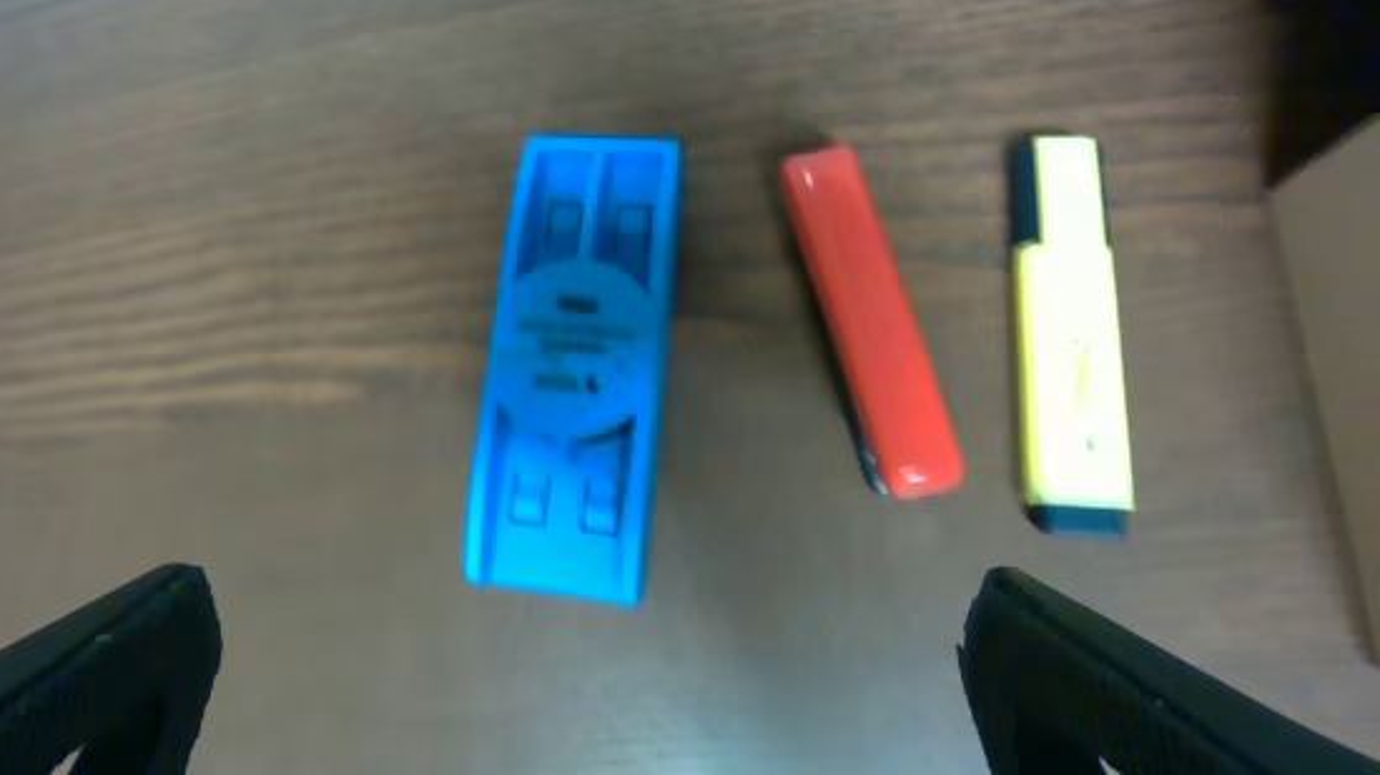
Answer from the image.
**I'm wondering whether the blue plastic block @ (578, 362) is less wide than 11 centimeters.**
Yes

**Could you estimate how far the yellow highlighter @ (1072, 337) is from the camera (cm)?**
22.8 centimeters

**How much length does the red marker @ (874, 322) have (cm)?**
10.2 centimeters

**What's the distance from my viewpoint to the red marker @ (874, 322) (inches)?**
8.6 inches

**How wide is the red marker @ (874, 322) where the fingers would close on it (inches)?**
0.9 inches

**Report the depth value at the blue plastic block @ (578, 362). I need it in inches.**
9.4 inches

